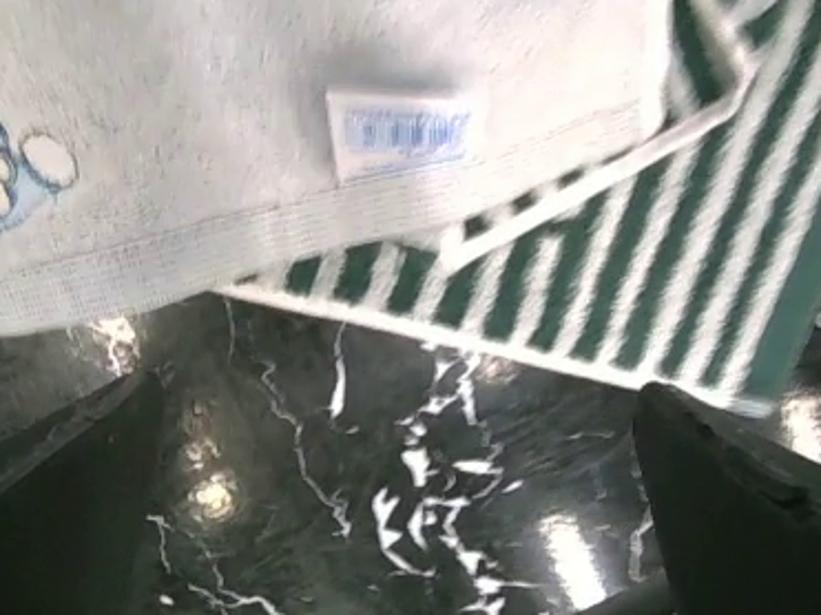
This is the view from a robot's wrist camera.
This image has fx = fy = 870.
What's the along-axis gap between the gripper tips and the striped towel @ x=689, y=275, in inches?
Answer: 4.1 inches
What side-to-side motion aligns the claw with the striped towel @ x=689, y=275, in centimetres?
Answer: right: 9.2 centimetres
